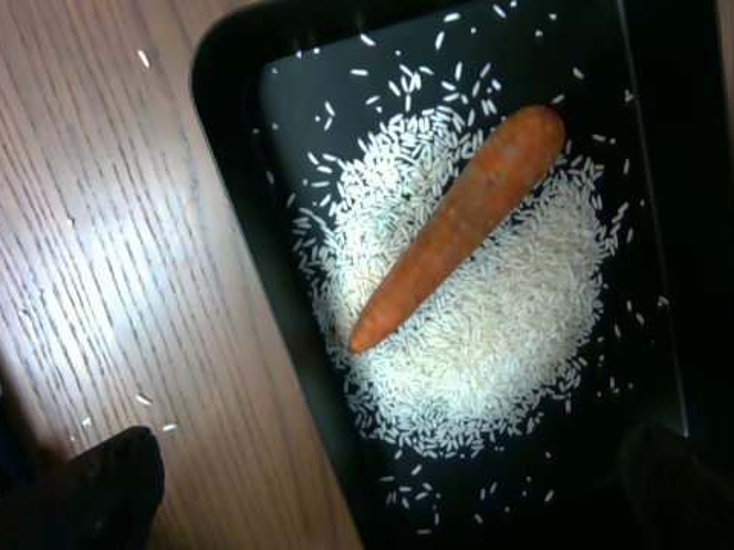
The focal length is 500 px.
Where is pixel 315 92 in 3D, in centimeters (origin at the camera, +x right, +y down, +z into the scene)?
(-2.1, -7.5, 20.6)

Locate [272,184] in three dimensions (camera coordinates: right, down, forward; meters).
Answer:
(-0.040, -0.039, 0.214)

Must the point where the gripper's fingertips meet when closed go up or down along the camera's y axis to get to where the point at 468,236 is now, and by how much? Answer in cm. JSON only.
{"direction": "up", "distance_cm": 5.0}

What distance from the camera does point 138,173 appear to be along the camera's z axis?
0.694ft

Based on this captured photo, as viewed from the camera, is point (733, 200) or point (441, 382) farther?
point (441, 382)

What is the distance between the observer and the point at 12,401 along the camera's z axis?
0.233 meters

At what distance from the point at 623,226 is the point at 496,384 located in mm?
97

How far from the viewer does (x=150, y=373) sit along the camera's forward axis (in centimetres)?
23.5

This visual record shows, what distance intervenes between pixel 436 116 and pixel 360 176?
0.041m

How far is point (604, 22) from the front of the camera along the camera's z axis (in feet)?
0.678

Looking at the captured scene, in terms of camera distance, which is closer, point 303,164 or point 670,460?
point 670,460

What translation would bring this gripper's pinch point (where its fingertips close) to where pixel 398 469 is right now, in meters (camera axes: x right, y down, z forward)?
(0.013, 0.065, 0.156)

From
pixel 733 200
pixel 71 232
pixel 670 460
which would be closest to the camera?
pixel 670 460

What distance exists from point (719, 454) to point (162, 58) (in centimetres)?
31.8

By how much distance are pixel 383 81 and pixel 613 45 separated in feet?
0.334

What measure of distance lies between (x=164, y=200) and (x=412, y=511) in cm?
19.5

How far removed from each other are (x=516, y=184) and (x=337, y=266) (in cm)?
8.4

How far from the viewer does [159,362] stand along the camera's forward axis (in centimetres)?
23.4

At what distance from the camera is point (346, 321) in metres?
0.230

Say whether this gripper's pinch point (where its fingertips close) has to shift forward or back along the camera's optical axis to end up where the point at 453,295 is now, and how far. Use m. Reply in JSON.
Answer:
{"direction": "forward", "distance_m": 0.135}

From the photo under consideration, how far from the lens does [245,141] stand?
20.5 centimetres

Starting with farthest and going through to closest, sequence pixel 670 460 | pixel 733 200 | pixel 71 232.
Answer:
pixel 71 232, pixel 733 200, pixel 670 460

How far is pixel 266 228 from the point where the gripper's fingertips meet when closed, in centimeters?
13.5

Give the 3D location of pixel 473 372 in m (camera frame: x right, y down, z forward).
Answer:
(0.052, 0.047, 0.240)

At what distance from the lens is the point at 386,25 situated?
0.201 meters

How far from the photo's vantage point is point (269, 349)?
0.236 m
